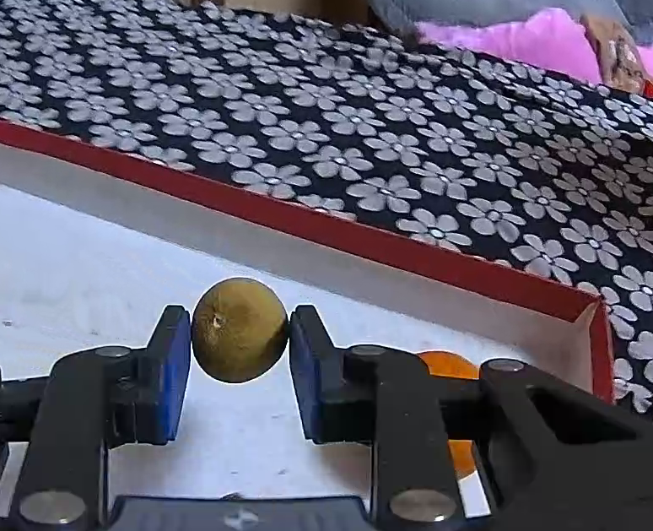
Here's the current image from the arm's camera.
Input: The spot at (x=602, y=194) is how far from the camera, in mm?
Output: 367
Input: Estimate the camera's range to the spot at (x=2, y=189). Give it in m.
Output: 0.27
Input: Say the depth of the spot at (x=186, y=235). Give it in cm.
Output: 26
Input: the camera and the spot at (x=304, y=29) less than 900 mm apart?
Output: Yep
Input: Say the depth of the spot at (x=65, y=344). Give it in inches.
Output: 9
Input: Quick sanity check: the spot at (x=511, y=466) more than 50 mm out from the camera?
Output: Yep
